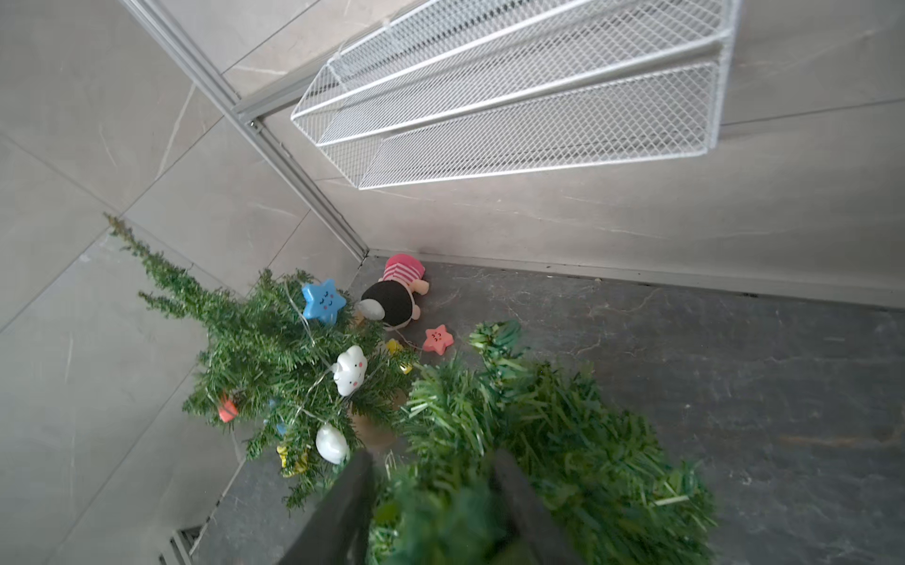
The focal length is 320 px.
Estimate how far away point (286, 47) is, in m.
0.49
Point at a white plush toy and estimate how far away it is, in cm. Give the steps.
Location: (350, 366)
Endpoints: (339, 355), (360, 384)
Size in the image = √((360 − 339)² + (384 − 355)²) = 36 px
Actual size ≈ 4.1 cm
Distance = focal length × actual size ÷ size in the image = 320 × 4.1 ÷ 36 = 36.4 cm
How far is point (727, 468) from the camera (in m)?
0.35
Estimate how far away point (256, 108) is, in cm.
60.4
